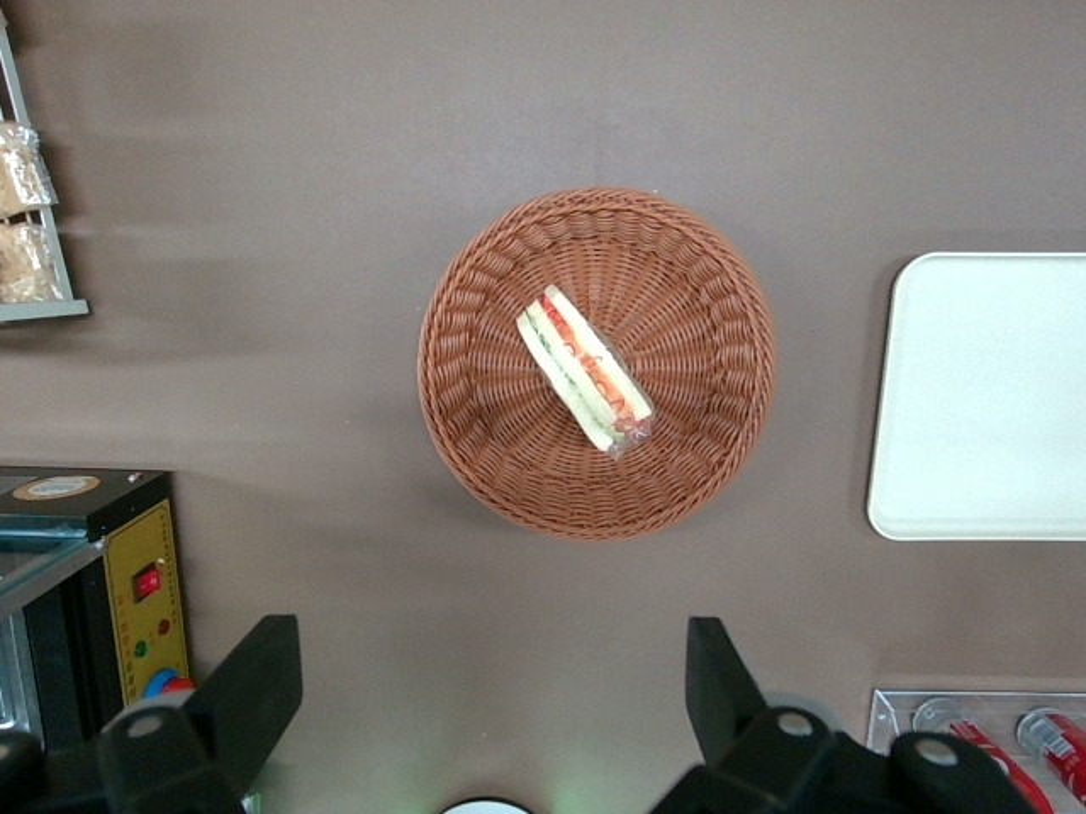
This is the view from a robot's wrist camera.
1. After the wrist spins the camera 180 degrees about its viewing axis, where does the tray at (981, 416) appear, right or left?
left
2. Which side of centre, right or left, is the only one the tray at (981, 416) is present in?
right
